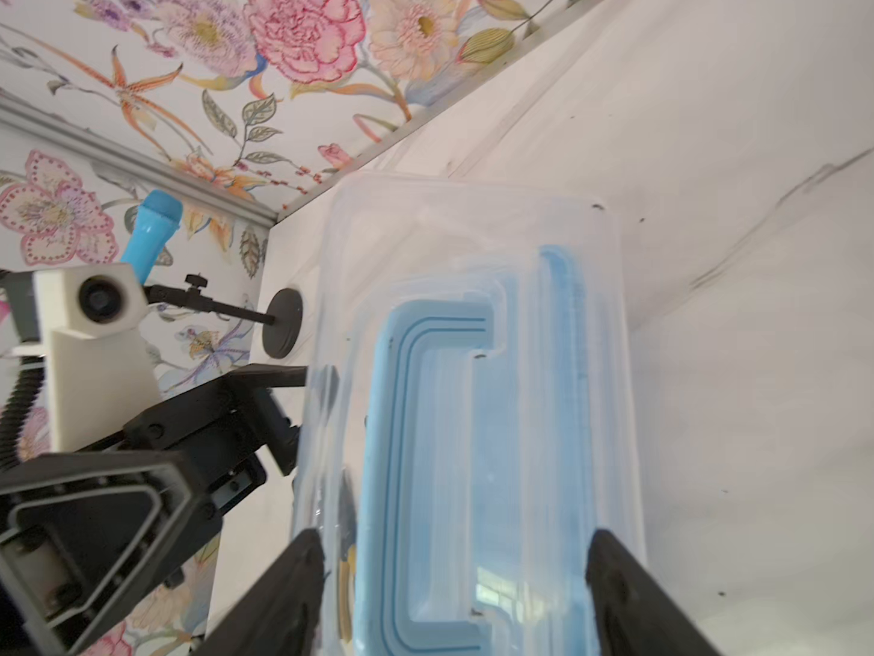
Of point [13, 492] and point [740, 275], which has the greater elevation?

Point [13, 492].

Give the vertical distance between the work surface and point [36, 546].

27.7 centimetres.

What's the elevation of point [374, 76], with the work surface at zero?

5.9 centimetres.

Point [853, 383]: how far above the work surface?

0.0 centimetres.

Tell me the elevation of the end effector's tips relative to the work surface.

21.8 centimetres.

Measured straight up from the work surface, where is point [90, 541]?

26.3 centimetres.

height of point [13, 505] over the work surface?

28.5 centimetres.

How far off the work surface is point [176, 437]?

23.1 centimetres.

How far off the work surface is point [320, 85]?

9.6 centimetres.

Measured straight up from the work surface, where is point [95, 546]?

26.1 centimetres.

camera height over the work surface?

29.5 centimetres.

